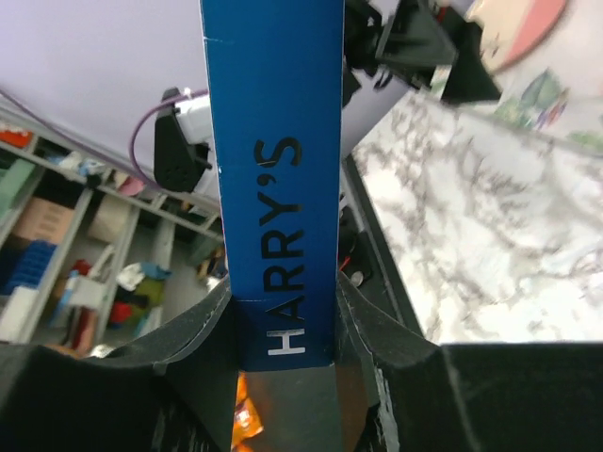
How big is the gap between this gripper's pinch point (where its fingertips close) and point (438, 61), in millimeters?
306

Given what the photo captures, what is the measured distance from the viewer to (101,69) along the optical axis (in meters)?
0.703

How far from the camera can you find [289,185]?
10.1 centimetres

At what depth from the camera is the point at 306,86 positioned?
0.091 m

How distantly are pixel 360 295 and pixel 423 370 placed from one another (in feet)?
0.224

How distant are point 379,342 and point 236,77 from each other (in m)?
0.069

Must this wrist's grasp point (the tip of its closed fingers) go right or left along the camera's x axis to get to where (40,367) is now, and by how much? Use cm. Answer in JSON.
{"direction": "left", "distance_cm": 1.9}

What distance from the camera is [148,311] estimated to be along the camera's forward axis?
2.284 m

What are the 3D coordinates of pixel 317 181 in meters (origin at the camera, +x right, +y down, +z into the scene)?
(0.004, -0.013, 0.102)

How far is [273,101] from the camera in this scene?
92 mm

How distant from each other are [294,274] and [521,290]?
0.452 metres

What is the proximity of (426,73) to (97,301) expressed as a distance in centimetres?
216.4

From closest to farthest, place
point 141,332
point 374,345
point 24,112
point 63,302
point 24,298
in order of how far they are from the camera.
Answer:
point 374,345
point 24,112
point 24,298
point 63,302
point 141,332

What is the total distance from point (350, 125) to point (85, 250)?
219.9cm

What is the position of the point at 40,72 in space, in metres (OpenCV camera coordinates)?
(-0.504, -0.297, 0.699)

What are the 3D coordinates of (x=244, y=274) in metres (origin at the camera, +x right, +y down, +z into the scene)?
(-0.018, 0.014, 0.111)

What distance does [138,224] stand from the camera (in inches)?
110.15

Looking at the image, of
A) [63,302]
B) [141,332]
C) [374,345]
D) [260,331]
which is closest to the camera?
[374,345]

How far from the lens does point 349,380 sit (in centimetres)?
8.4

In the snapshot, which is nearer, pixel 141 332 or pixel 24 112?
pixel 24 112

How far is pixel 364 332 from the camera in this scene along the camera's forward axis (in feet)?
0.270

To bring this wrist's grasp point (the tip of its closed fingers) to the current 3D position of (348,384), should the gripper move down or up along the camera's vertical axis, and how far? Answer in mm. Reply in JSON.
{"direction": "down", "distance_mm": 17}

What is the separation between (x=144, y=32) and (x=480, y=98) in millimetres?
593

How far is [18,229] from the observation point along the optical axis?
2.063 metres

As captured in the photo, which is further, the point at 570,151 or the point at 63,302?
the point at 63,302

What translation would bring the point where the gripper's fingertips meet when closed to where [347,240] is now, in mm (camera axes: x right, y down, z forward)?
(92, 6, 593)

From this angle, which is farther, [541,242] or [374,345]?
[541,242]
